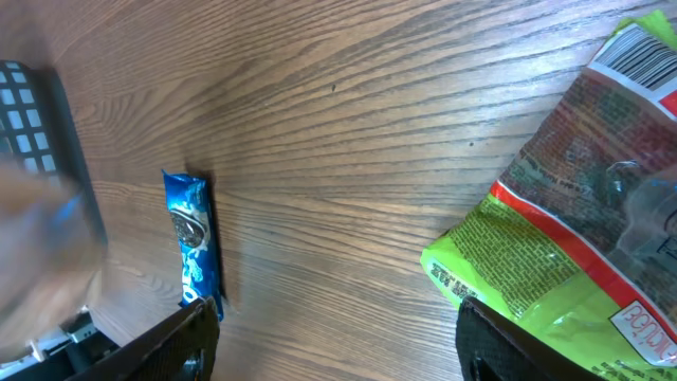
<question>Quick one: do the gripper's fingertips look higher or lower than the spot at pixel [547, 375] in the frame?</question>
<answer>higher</answer>
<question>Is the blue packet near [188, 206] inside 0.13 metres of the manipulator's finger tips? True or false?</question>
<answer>false</answer>
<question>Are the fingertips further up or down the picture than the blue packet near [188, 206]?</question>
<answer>down</answer>
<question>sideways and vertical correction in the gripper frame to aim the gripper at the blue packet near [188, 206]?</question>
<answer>left 0.158 metres and down 0.098 metres</answer>
